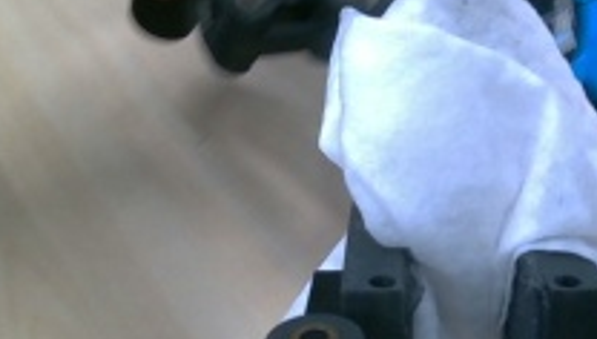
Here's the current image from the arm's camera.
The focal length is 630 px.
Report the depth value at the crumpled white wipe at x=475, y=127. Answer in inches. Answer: 3.3 inches
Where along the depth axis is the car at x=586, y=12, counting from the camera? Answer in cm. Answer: 16.2 centimetres
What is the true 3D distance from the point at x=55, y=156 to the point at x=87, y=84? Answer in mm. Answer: 43 millimetres
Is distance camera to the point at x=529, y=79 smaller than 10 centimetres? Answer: Yes
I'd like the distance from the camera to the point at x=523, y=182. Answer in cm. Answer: 8.4 centimetres
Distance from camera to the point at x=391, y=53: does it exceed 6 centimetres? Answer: Yes
